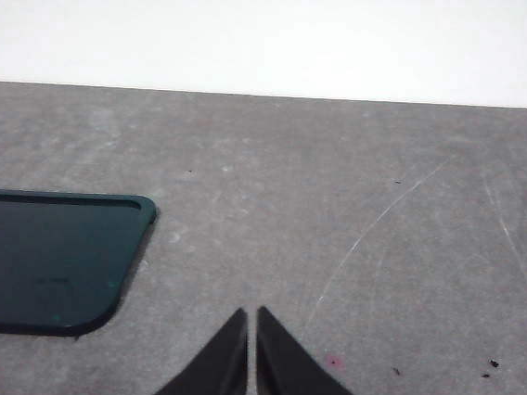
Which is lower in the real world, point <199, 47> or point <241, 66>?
point <241, 66>
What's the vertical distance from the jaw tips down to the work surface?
115mm
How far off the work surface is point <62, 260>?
0mm
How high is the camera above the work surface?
208mm
